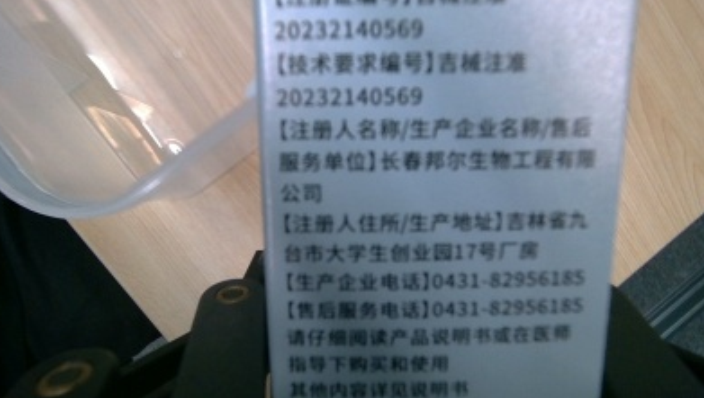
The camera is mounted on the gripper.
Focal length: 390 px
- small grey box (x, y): (x=442, y=189)
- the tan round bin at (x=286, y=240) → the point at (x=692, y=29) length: no tan round bin in view
